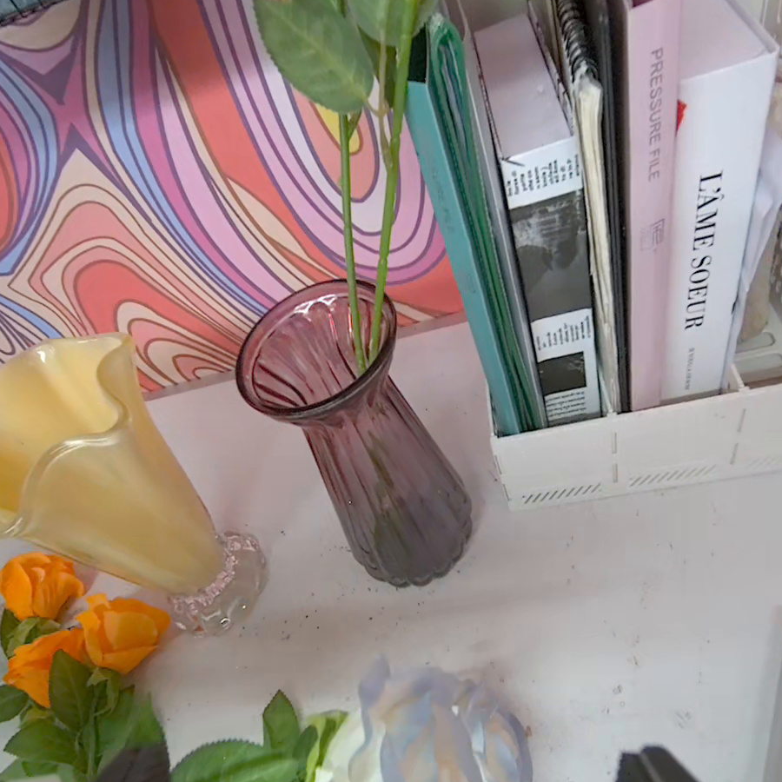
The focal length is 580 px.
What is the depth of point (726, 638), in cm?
38.3
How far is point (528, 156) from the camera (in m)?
0.292
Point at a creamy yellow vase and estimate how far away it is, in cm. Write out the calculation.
Location: (51, 466)
Endpoints: (82, 561), (135, 363)
Span in pixels = sqrt((135 - 82)^2 + (561 - 363)^2) = 205 px
Actual span ≈ 12.4 cm
Depth = focal length * actual span / span in pixels = 580 * 12.4 / 205 = 35.1 cm
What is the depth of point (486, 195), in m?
0.291
